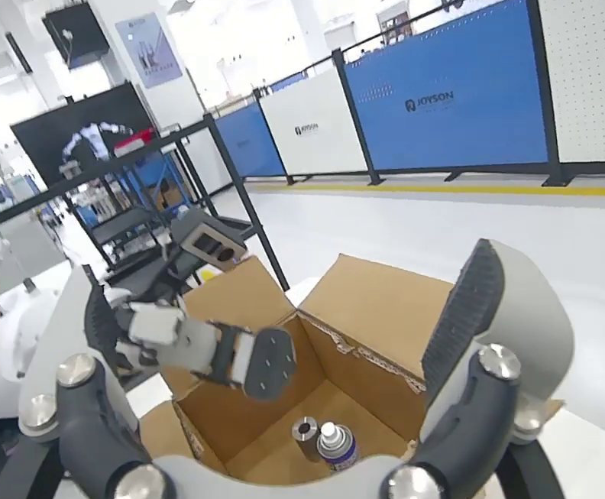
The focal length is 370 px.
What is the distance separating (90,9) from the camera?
3064 millimetres

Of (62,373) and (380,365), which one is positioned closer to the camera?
(62,373)

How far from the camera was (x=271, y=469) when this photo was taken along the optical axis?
552 mm

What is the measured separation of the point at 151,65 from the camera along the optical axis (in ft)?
10.711

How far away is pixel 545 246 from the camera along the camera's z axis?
1.715m

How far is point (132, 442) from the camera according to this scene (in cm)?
7.2

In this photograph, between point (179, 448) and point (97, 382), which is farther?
point (179, 448)

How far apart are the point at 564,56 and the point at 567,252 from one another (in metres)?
1.055

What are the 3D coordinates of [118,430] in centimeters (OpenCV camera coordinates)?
(-3.5, 3.4, 7.2)

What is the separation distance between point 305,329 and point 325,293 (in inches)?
3.02

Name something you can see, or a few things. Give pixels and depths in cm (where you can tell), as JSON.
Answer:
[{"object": "can", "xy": [335, 442]}, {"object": "small dark cylinder", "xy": [301, 430], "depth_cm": 53.0}]

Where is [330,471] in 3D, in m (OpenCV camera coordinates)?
(0.037, 0.297, 0.513)

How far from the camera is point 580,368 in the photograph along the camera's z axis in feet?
3.776

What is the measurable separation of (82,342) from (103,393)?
1.8 cm

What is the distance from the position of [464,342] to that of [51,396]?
0.087m

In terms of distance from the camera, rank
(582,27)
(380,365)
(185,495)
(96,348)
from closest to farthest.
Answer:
(185,495) < (96,348) < (380,365) < (582,27)

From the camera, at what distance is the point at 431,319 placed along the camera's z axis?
43.0 cm

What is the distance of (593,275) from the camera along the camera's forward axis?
1447 millimetres
